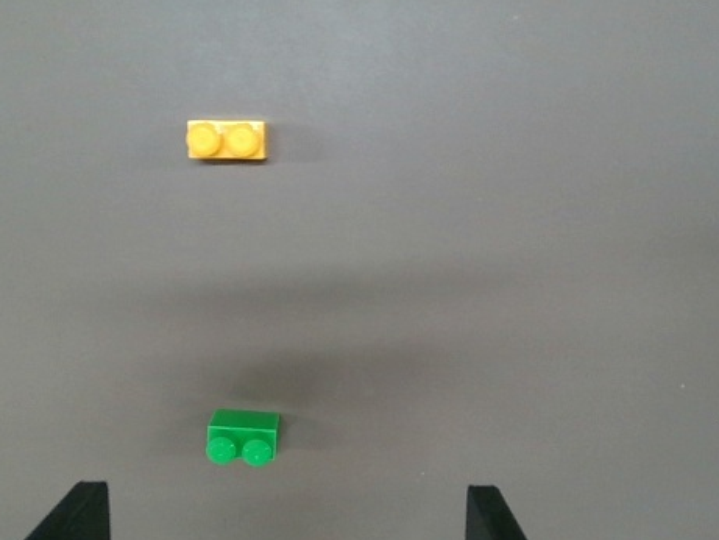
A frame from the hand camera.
What's the along-axis gap between the gripper tips and the green brick at (247, 434)?
It's 37.4 centimetres.
in my own camera frame should I move up or down so I'm pointing straight at the yellow block at (211, 138)
Move up in the image.
fingertips to the yellow block at (211, 138), forward component along the tool axis only?
Still 33.9 centimetres.
Is the yellow block at (211, 138) positioned to the left or right of the gripper in this frame?
Left, I think.
how far sideways is the green brick at (247, 434) from the tool tip
It's 6.5 centimetres left.
